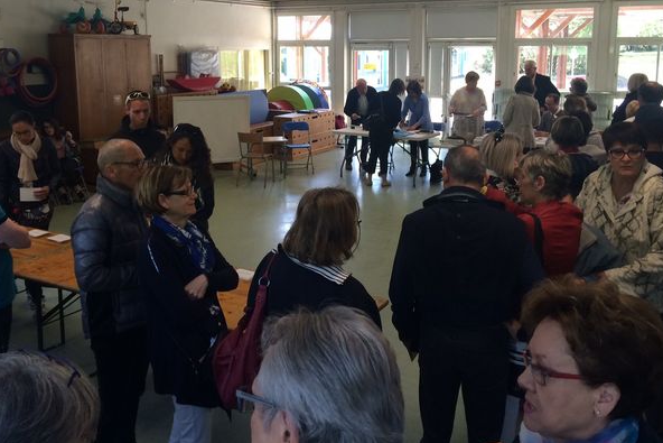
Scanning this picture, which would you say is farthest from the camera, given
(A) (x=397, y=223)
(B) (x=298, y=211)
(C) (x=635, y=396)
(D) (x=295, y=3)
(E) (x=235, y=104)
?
(D) (x=295, y=3)

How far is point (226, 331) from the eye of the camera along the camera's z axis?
2.78m

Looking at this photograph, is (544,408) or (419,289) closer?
(544,408)

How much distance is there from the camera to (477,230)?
259 centimetres

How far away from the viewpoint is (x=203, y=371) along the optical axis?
2.63 m

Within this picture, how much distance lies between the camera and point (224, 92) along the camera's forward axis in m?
12.8

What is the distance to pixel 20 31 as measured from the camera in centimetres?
975

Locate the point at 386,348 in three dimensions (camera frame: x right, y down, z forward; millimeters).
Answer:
(106, 242, 1323)

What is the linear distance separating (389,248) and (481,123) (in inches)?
176

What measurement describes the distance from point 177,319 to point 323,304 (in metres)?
0.64

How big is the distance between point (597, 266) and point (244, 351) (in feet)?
5.05

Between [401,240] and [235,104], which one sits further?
[235,104]

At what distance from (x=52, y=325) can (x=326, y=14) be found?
40.9ft

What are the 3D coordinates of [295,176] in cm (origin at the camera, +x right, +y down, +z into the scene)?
(-59, -73, 1128)

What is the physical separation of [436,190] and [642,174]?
708cm

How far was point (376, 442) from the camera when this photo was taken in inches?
47.3

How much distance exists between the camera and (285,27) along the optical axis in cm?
1641

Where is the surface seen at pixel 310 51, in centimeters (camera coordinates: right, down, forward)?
(-49, -403, 1641)

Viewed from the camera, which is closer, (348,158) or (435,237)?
(435,237)

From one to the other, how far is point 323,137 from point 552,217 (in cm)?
1134

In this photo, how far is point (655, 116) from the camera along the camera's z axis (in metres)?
5.24

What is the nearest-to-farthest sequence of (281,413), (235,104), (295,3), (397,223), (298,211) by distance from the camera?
(281,413), (298,211), (397,223), (235,104), (295,3)

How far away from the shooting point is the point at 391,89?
1062 centimetres
